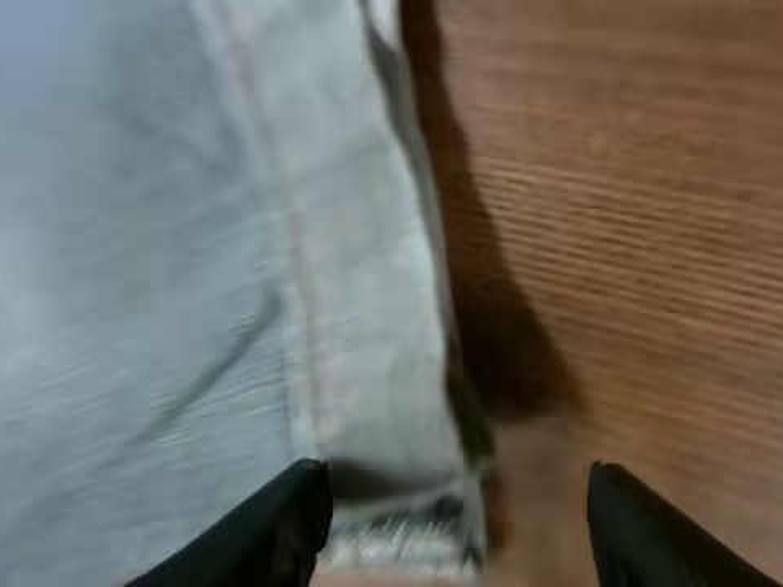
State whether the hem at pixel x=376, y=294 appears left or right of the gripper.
Left, I think.

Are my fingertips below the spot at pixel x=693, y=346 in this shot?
Yes.

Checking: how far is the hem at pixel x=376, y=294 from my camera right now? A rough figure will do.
Estimated at 12 cm.

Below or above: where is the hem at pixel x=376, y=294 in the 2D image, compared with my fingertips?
The hem at pixel x=376, y=294 appears above the fingertips in the 2D image.

